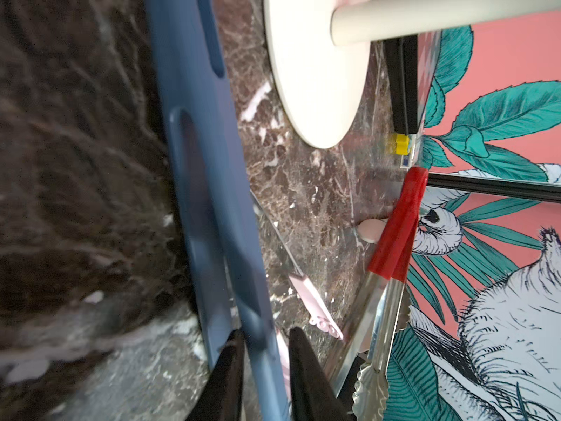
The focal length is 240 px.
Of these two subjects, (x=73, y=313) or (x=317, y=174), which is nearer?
(x=73, y=313)

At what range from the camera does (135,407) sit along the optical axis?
89 millimetres

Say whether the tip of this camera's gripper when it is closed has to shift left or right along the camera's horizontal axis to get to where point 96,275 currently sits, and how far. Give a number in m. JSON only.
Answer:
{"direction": "left", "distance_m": 0.049}

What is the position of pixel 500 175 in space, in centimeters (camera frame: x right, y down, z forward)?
(61.3, -9.4, 70.7)

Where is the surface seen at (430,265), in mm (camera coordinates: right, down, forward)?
(432, 150, 727)

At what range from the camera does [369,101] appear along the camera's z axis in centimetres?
24.6

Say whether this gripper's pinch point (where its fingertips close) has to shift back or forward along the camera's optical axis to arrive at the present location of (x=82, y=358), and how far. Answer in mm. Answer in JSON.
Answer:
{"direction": "back", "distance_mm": 26}

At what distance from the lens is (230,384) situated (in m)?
0.066

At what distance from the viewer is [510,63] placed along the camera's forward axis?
0.463 m

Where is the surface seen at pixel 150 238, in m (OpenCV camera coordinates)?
(-0.046, 0.009, 0.081)

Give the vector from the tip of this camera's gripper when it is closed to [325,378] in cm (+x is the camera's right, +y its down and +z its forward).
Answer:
(2.0, -0.3, -2.7)

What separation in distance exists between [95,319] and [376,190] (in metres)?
0.330

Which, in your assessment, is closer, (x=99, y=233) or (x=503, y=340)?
(x=99, y=233)

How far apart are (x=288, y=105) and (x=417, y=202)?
196 millimetres

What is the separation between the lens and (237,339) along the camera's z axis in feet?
0.281

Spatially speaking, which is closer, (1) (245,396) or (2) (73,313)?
(2) (73,313)

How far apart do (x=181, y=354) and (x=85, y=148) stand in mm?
87

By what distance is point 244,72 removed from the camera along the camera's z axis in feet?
0.333

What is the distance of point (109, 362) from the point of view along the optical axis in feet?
0.254

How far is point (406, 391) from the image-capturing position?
0.632 m

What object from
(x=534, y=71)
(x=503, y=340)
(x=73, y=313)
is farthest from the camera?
(x=503, y=340)

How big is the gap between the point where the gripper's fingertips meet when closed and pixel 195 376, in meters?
0.046

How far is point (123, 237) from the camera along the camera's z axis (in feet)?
0.240

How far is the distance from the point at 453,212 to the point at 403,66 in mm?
652

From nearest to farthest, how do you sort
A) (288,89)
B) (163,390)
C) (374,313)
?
(163,390) < (288,89) < (374,313)

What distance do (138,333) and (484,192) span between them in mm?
929

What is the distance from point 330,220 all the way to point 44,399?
0.195 metres
